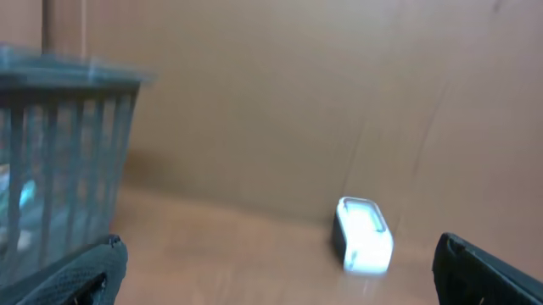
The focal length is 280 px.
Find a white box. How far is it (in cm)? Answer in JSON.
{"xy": [365, 235], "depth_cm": 51.1}
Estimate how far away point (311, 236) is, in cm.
59.4
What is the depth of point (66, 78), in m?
0.235
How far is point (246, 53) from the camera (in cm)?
60.2
